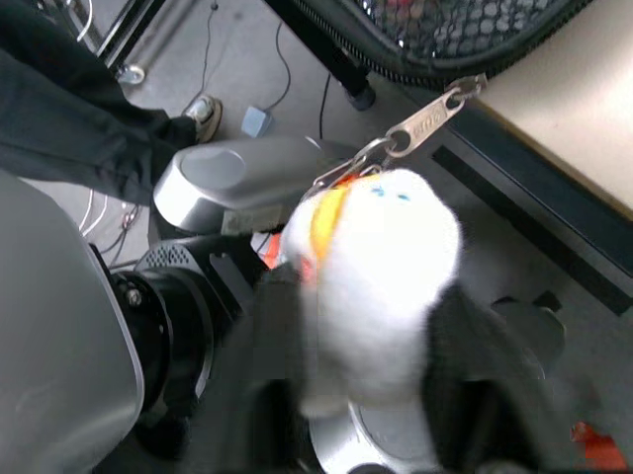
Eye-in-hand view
Which of the two, the spot at (90, 444) or the spot at (406, 321), is further from the camera?
(A) the spot at (406, 321)
(B) the spot at (90, 444)
-> B
Find the distance between the spot at (471, 184) and the spot at (441, 330).
(A) 1936 mm
(B) 922 mm
-> B
which of the spot at (32, 416) and the spot at (230, 348) does the camera see from farther away
(A) the spot at (32, 416)
(B) the spot at (230, 348)
-> A
Distance of the spot at (471, 184) from the lens?
(A) 8366 mm
(B) 3989 mm
(C) 1902 mm
(D) 907 mm
-> D
How far into the scene is the spot at (441, 330), counting from the camera?
(A) 67 mm
(B) 43 mm
-> A
What depth does the camera see the spot at (34, 429) at?
(A) 189 mm
(B) 285 mm
(C) 125 mm
-> C
